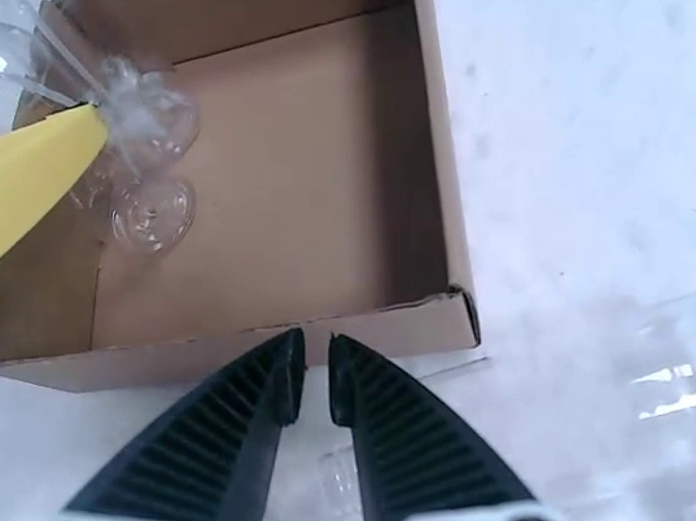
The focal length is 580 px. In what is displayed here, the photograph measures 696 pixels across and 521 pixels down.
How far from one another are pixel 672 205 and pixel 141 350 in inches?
6.94

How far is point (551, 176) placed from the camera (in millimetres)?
211

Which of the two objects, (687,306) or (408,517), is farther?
(687,306)

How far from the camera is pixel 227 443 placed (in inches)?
3.89

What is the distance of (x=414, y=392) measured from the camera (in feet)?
0.38

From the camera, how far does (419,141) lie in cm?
23.1

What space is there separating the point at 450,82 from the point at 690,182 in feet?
0.31

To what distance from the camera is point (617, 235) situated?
7.75 inches

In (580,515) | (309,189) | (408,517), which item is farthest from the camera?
(309,189)

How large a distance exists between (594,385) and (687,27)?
14.1 cm

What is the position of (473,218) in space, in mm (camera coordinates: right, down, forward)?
(45, -15, 212)

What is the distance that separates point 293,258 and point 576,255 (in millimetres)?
101

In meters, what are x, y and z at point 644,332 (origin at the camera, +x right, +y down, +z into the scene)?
(0.091, 0.022, 0.182)

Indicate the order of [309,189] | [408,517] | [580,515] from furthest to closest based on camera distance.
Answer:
[309,189]
[580,515]
[408,517]

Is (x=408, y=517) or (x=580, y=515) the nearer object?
(x=408, y=517)

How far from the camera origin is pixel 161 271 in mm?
237

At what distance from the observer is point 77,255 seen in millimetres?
233

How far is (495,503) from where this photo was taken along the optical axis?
84mm

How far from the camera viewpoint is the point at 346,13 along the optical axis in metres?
0.27

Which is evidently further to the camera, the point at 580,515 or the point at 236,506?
the point at 580,515

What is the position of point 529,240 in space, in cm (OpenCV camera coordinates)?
(6.3, -0.7, 20.4)

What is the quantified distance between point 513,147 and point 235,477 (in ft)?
0.55

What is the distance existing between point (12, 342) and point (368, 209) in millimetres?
134
